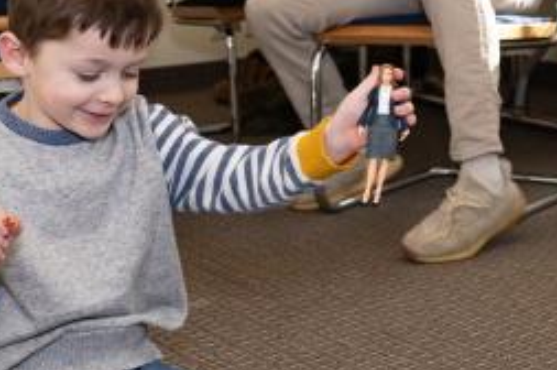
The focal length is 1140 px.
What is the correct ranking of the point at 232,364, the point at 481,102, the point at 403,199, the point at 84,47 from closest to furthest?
the point at 84,47 < the point at 232,364 < the point at 481,102 < the point at 403,199

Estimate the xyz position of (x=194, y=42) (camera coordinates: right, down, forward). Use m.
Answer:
(-0.34, -0.58, 4.70)

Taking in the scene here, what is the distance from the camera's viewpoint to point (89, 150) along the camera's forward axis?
1.39 meters

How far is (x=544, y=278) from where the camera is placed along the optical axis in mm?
2206

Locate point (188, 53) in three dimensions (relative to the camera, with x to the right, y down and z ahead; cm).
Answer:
(-37, -54, 469)

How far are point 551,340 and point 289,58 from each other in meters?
1.10

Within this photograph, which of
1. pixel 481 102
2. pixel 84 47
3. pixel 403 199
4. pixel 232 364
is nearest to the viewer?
pixel 84 47

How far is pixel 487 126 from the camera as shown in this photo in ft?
7.77

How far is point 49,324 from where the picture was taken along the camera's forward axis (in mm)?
1342

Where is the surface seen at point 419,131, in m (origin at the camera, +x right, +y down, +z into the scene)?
(0.45, -0.17, 3.62)

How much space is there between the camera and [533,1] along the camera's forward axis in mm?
2622

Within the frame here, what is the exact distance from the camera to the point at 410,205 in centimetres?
278

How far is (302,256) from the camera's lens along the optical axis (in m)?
2.44

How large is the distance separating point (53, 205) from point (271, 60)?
4.86 feet

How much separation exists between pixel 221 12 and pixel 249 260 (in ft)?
3.52

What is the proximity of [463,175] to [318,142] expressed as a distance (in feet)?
3.66

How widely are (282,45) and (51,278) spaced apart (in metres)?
1.48

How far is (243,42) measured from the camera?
190 inches

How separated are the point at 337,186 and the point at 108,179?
1.47 m

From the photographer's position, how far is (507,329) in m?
1.96

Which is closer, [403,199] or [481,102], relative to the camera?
[481,102]

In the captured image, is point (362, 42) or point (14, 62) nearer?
point (14, 62)
